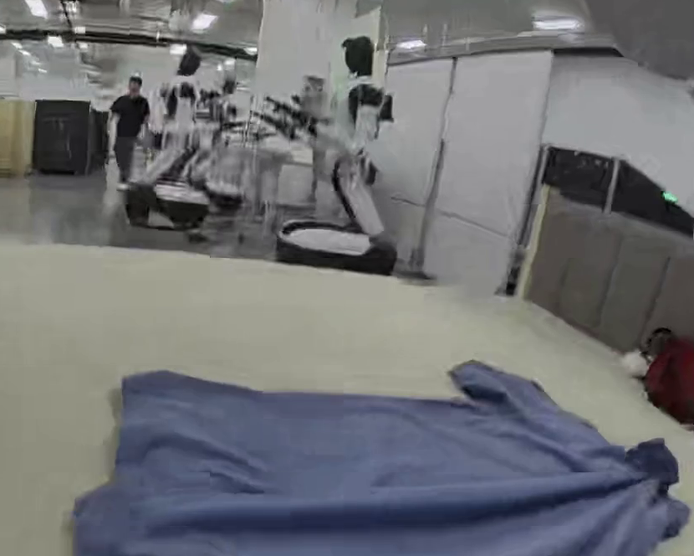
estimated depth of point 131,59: 7.0 m
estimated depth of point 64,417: 0.4 m
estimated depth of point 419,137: 4.0 m
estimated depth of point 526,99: 2.9 m
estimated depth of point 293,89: 5.9 m
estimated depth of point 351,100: 2.7 m
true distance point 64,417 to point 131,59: 8.3 m
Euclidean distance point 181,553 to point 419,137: 4.1 m
